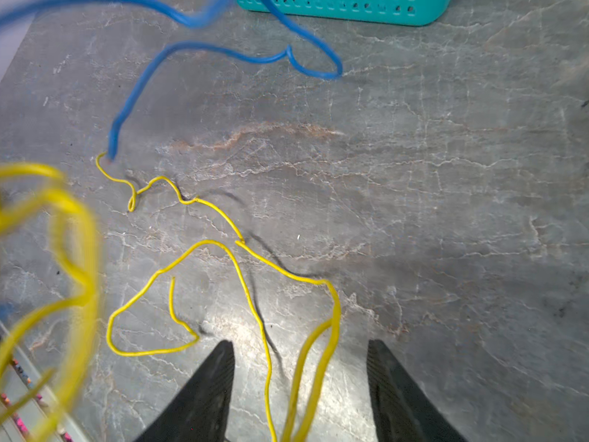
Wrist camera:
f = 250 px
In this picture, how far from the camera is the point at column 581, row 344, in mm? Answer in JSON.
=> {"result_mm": 124}
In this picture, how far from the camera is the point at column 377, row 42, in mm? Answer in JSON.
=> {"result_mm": 192}
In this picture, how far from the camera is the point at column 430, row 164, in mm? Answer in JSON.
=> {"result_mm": 163}
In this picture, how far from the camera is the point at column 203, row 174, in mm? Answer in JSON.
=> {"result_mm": 229}
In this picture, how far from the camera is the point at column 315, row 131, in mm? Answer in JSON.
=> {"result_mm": 197}
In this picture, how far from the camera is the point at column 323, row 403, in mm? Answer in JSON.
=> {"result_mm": 161}
